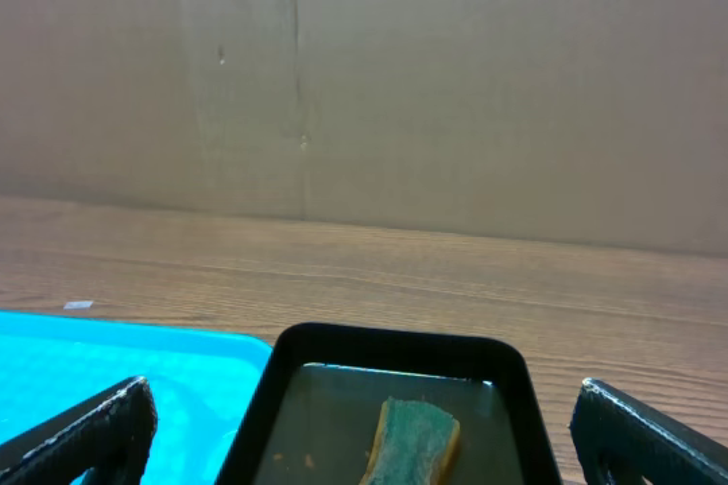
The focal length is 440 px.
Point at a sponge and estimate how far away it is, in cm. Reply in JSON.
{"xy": [414, 446], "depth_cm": 25.6}
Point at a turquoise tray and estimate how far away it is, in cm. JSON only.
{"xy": [22, 364], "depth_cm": 36.2}
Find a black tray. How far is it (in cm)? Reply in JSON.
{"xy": [340, 365], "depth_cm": 36.8}
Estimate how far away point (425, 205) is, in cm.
62.8
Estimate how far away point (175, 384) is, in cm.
34.6
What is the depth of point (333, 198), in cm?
64.4
